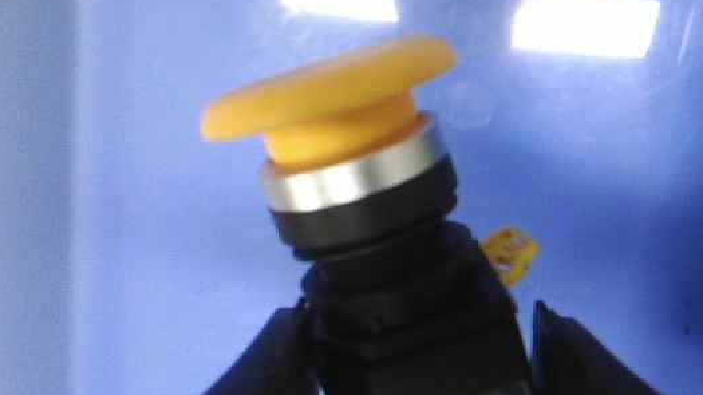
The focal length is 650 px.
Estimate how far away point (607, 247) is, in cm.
17.6
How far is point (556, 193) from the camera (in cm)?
17.4
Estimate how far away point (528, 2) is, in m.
0.160
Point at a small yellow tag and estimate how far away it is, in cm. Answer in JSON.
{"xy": [512, 253], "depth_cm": 13.4}
